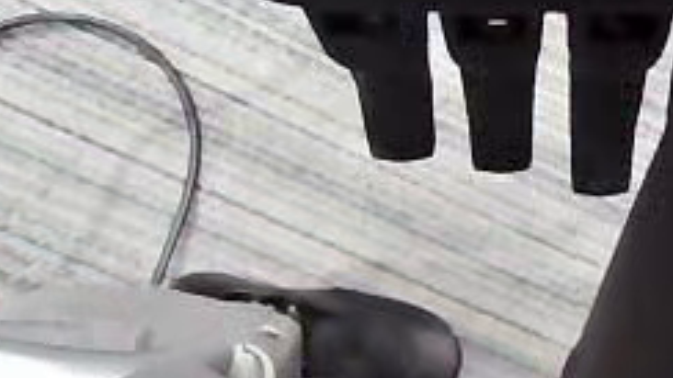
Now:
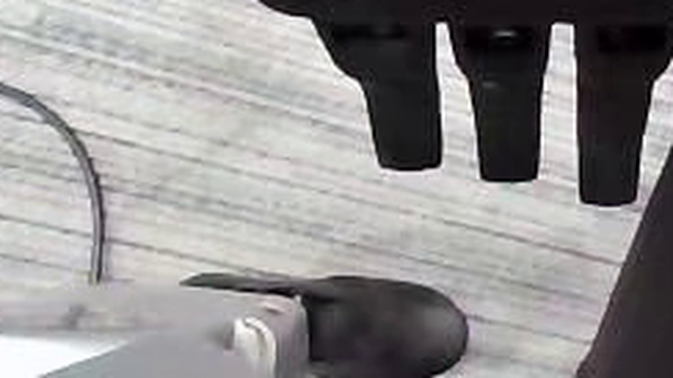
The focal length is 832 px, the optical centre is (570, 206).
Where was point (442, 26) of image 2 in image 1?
on the gripper
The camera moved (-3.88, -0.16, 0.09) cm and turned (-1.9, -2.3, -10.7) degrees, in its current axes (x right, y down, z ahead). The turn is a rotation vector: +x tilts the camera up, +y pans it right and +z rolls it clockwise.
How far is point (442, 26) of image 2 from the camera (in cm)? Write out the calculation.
Same point in image 1: it moves with the camera, so can't triangulate
Depth by eye ≈ 7.9 cm
